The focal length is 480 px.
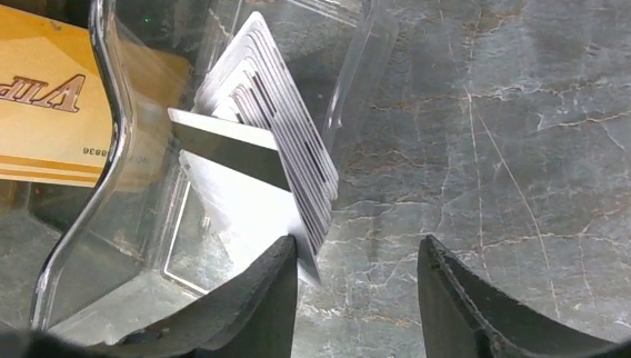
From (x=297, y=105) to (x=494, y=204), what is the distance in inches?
3.65

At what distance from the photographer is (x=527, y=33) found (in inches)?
6.64

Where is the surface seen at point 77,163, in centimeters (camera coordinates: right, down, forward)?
(-9.7, -0.6, 20.7)

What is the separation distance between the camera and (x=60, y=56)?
0.188 meters

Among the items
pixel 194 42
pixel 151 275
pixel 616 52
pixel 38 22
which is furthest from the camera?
pixel 151 275

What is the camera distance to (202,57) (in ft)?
0.699

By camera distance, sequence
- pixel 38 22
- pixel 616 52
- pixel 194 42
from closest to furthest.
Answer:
pixel 616 52, pixel 38 22, pixel 194 42

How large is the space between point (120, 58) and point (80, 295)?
0.319ft

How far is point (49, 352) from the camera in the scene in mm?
36

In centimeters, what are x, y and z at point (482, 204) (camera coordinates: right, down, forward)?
(6.7, 1.0, 18.5)

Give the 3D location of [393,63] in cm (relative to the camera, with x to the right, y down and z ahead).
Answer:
(3.1, -4.5, 18.7)

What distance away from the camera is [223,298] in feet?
0.317

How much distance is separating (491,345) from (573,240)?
13.3 cm

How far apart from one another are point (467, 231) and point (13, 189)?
224 mm

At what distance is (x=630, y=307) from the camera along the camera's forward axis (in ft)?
0.566

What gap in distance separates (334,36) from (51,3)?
0.138 metres

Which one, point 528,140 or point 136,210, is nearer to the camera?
point 528,140

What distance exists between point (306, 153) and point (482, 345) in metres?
0.085

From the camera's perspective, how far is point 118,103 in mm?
174

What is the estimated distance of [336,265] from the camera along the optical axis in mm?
212

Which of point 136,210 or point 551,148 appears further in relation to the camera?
point 136,210

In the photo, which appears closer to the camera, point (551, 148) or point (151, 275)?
point (551, 148)

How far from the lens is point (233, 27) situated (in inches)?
8.14
